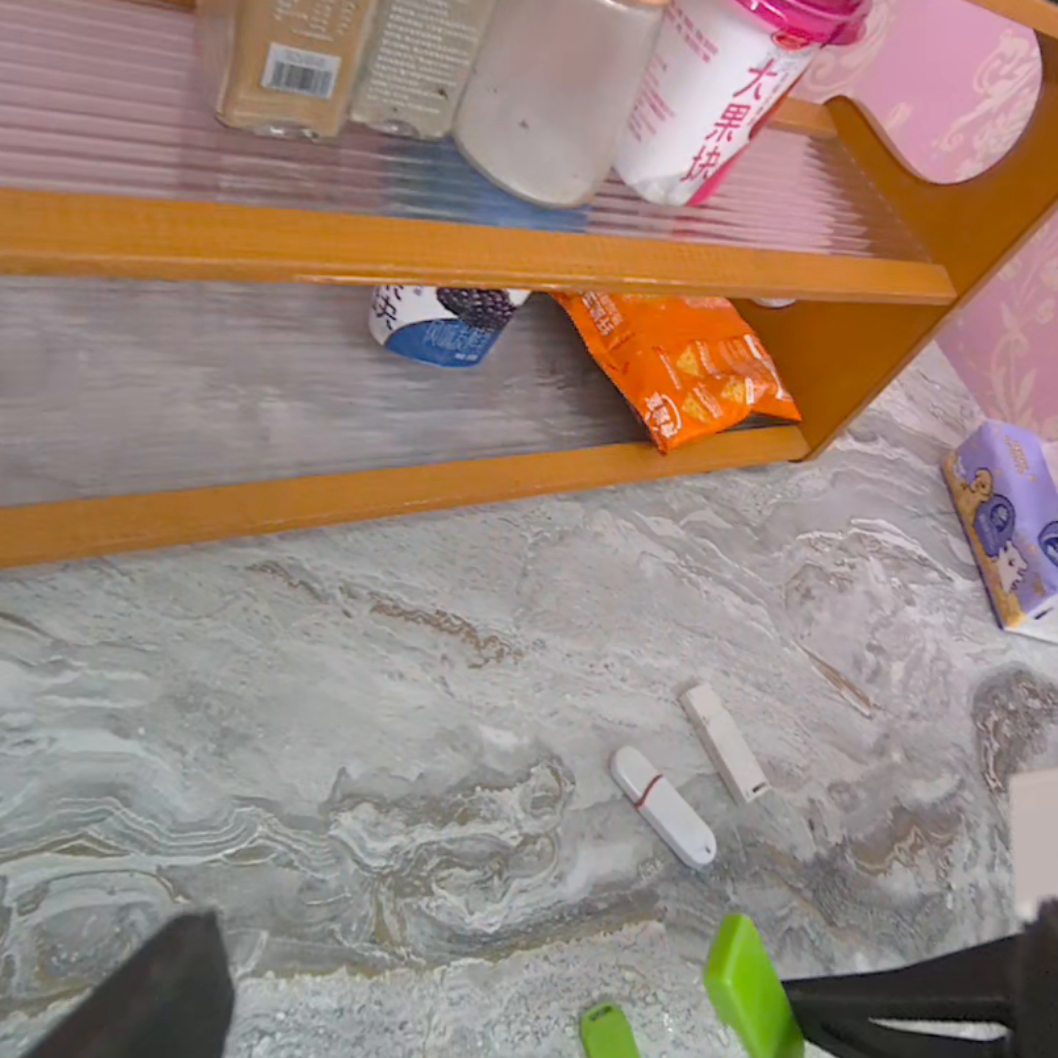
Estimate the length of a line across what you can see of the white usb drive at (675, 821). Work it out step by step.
Actual size ≈ 6.1 cm
Edge pixels: (616, 752), (711, 862)
Apparent size = sqrt((711 - 616)^2 + (862 - 752)^2) = 145 px
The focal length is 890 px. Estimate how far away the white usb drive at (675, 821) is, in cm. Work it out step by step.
Depth = focal length * actual size / apparent size = 890 * 6.1 / 145 = 37.4 cm
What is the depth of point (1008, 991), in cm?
21.2
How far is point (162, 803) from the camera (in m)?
0.31
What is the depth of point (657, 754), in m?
0.41
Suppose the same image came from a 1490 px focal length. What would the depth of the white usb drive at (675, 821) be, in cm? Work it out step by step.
Depth = focal length * actual size / apparent size = 1490 * 6.1 / 145 = 62.7 cm
